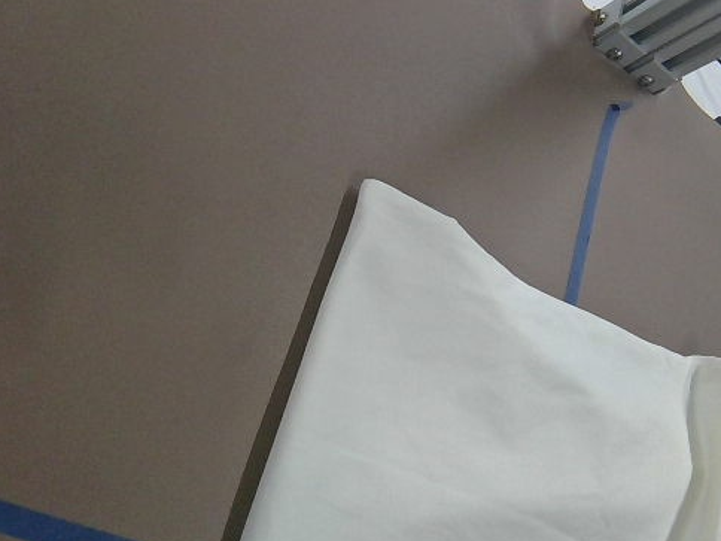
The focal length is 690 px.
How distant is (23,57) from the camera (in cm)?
28.6

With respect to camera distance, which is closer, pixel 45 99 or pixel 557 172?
pixel 45 99

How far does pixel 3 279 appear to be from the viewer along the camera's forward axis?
26.6 cm

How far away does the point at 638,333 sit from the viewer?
430 millimetres

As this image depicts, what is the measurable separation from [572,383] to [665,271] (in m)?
0.12

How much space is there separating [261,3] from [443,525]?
0.27m

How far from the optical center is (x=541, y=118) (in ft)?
1.40

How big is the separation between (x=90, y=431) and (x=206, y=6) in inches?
7.77

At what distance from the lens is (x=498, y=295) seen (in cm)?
37.7

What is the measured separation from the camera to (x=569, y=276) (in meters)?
0.41

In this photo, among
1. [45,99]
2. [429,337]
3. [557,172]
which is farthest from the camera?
[557,172]

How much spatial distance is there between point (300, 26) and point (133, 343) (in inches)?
7.07

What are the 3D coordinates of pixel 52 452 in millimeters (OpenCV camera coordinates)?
(-112, 67, 261)

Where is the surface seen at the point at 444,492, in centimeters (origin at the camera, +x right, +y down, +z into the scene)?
(4.1, 10.8, 33.6)

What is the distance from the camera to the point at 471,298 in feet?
1.21

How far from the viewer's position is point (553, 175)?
0.42 m

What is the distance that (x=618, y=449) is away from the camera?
400 millimetres

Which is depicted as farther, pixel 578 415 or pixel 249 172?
pixel 578 415

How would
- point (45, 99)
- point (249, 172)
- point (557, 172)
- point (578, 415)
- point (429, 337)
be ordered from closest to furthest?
point (45, 99), point (249, 172), point (429, 337), point (578, 415), point (557, 172)

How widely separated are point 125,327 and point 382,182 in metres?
0.15

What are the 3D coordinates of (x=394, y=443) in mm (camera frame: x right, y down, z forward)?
(16, 82, 327)

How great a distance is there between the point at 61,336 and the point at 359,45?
20.9 centimetres

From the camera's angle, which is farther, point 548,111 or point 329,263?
point 548,111
